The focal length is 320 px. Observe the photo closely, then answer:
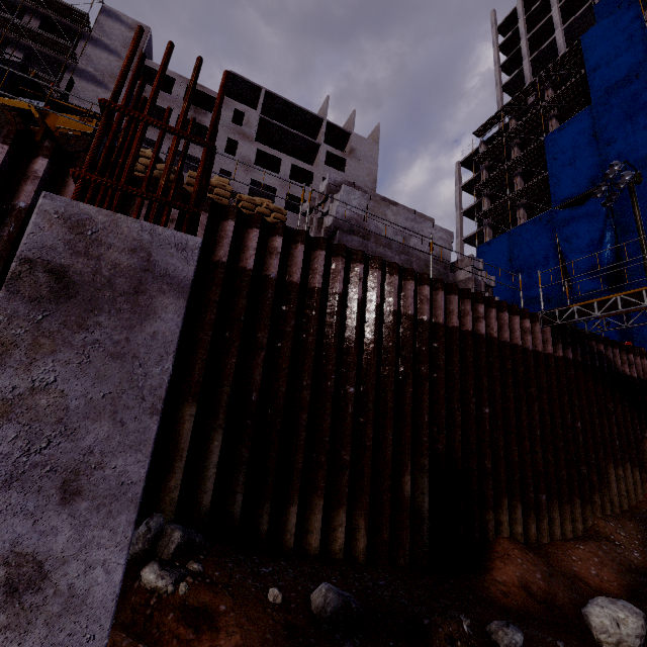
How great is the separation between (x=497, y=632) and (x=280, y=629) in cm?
308

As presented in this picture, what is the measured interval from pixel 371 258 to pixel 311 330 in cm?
255

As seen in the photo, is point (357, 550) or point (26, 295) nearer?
point (26, 295)

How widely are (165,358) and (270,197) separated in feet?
130

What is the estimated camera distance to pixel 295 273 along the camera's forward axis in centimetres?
675

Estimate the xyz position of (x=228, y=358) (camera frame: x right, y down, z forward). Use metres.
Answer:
(-1.69, 0.62, 5.79)

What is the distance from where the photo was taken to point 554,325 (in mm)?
9641

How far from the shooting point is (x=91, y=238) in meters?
1.31

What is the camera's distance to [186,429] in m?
5.23

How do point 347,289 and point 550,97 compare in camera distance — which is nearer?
point 347,289

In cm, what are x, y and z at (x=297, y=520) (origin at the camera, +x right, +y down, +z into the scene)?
(-46, 347, 571)

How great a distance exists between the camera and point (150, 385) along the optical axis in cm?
128

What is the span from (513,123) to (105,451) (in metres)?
48.1

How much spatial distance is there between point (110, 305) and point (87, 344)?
0.55ft

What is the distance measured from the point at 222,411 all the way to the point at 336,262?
3957 millimetres

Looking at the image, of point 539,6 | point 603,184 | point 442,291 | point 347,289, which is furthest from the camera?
point 539,6

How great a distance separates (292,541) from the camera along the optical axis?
5.55m

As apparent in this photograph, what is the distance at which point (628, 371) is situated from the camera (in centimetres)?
1181

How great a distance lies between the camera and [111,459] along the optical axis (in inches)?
46.4

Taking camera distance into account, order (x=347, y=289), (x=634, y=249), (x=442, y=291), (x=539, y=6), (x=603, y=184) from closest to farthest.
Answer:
(x=347, y=289), (x=442, y=291), (x=603, y=184), (x=634, y=249), (x=539, y=6)

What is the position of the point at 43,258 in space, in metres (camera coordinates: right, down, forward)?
(-1.06, -0.25, 1.23)

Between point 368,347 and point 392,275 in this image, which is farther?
point 392,275

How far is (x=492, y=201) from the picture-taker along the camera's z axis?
3925 cm
